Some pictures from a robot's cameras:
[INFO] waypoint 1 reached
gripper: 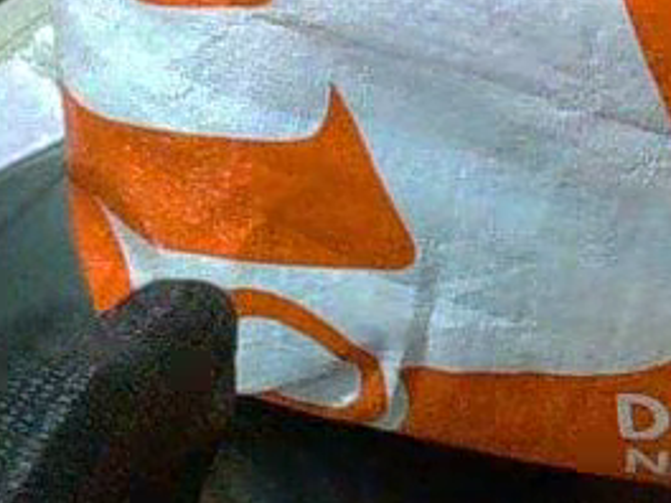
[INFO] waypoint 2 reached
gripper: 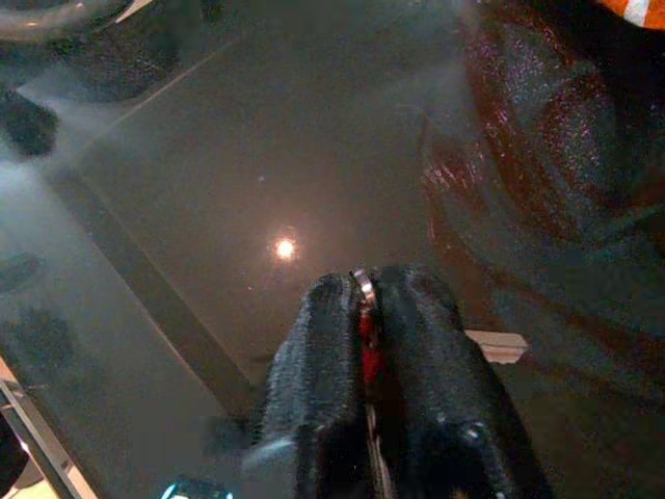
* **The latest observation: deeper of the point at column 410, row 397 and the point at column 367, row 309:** point at column 367, row 309
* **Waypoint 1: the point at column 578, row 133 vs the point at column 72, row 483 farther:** point at column 578, row 133
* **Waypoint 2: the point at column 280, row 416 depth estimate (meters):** 0.060
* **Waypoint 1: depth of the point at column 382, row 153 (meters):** 0.223
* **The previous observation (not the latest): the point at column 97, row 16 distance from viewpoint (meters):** 0.253
